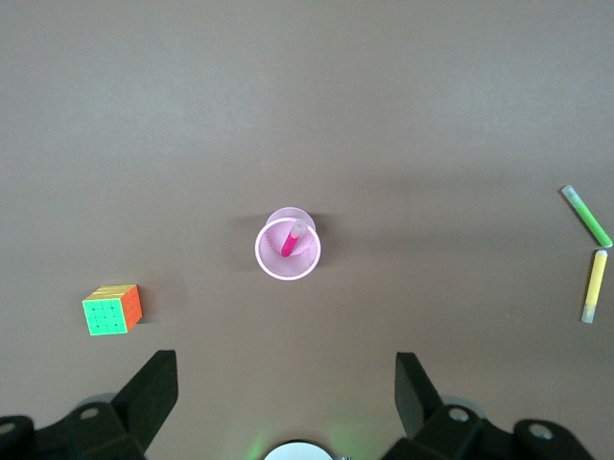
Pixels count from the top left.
| shallower of the spot at pixel column 355, row 79 and the spot at pixel column 212, row 306 | The spot at pixel column 355, row 79. |
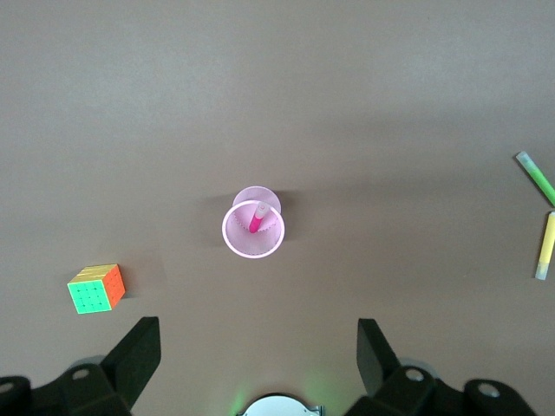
| shallower of the spot at pixel column 199, row 376 and the spot at pixel column 259, row 205 | The spot at pixel column 259, row 205. |
